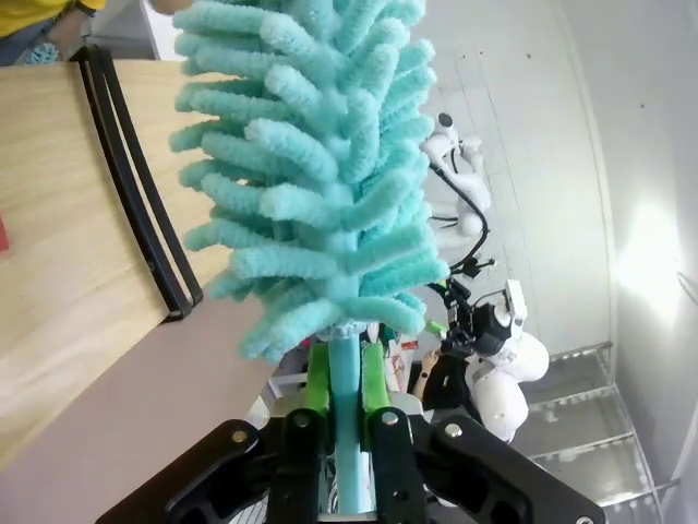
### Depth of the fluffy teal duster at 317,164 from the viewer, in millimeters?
~98 millimeters

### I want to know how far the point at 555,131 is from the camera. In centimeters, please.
~361 centimeters

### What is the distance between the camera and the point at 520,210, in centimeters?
~410 centimeters

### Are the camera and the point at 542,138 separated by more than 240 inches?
Nope

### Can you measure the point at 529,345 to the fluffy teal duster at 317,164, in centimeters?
~84 centimeters

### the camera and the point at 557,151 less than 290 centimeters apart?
Nope

